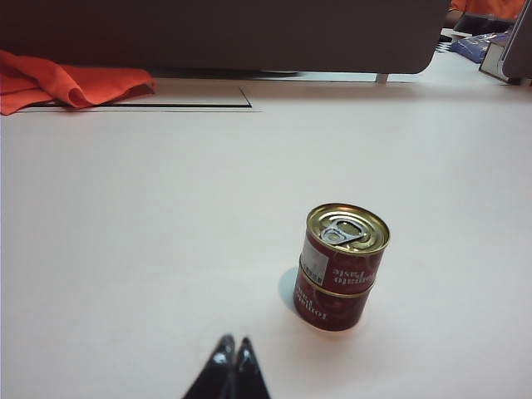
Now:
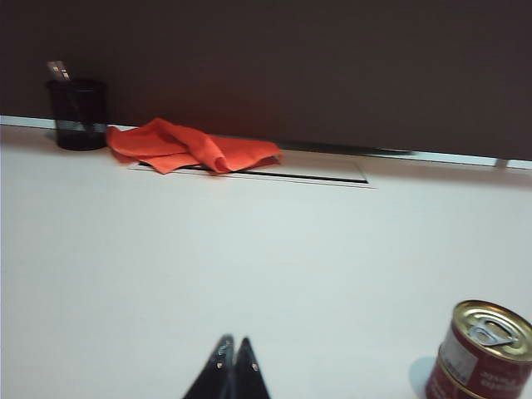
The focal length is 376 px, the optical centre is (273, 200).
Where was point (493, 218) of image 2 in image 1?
[369, 130]
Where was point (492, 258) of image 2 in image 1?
[365, 167]
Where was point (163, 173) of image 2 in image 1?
[5, 114]
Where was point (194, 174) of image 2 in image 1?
[47, 112]
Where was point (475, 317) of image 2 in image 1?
[329, 219]
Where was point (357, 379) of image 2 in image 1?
[227, 299]
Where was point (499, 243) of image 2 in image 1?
[372, 152]
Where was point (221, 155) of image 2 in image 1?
[76, 86]
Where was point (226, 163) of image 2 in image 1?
[84, 95]
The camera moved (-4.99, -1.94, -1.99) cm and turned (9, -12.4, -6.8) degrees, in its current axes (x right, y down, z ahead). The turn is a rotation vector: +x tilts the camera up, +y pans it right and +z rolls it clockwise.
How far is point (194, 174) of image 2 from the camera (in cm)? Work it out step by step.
In image 1: (47, 112)
Lens distortion: small
Without the rotation = (47, 112) rotated by (-9, 12.4, 6.8) degrees = (158, 159)
Shift in x = 158 - 194 = -36 px
Pixels from centre = 158 - 273 = -115 px
Depth = (focal length * move right - pixels from centre * move ahead) / shift = (376 * (-4.99) - (-115) * (-1.99)) / (-36) = (-1876.24 - 228.85) / (-36) = -2105.09 / (-36) = 58.5 cm
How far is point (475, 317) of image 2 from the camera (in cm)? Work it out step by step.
In image 1: (329, 219)
Lens distortion: small
Without the rotation = (329, 219) rotated by (-9, 12.4, 6.8) degrees = (412, 294)
Shift in x = 412 - 475 = -63 px
Pixels from centre = 412 - 273 = 139 px
Depth = (focal length * move right - pixels from centre * move ahead) / shift = (376 * (-4.99) - 139 * (-1.99)) / (-63) = (-1876.24 - (-276.61)) / (-63) = -1599.63 / (-63) = 25.4 cm
